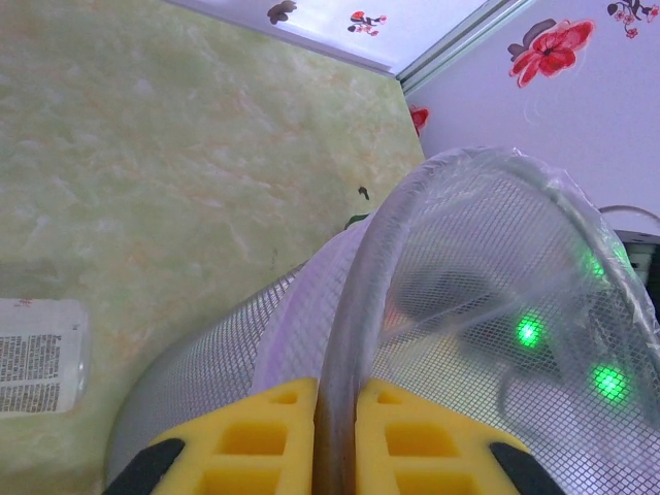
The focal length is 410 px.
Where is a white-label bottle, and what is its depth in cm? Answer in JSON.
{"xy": [36, 355], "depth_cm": 22.1}
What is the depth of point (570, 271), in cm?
24.0
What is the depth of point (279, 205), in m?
0.454
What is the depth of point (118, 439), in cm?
27.9
